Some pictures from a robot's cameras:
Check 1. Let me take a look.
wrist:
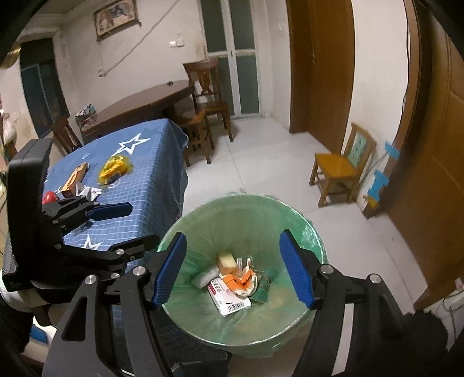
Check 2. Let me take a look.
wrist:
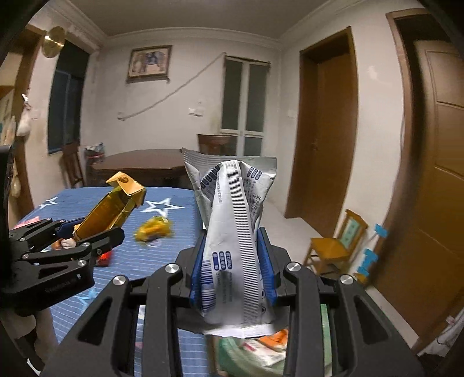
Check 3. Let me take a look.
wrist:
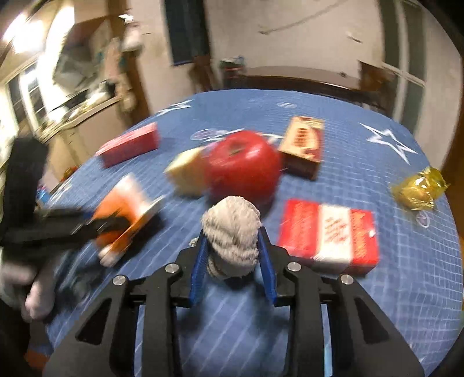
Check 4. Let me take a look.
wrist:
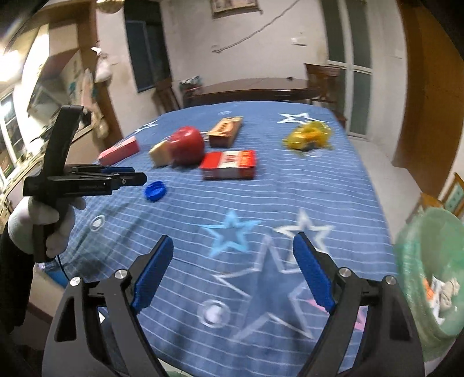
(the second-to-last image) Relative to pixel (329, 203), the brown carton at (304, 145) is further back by 4.0 cm.
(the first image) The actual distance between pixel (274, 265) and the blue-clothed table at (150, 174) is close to 31.9 cm.
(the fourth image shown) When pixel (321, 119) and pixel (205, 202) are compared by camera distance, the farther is pixel (321, 119).
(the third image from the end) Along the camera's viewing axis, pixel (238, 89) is 206.4 cm out.
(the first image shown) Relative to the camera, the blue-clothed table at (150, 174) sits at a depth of 36.3 cm.
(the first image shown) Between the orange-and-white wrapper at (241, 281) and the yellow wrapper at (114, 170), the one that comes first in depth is the orange-and-white wrapper.
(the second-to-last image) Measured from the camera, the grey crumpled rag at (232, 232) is 10.4 cm away.
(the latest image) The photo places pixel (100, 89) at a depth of 97.9 cm.
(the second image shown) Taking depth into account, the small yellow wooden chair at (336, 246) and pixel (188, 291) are 128.7 cm apart.
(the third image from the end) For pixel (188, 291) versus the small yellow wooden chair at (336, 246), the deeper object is the small yellow wooden chair at (336, 246).
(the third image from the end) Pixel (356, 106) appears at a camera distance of 94.5 cm.
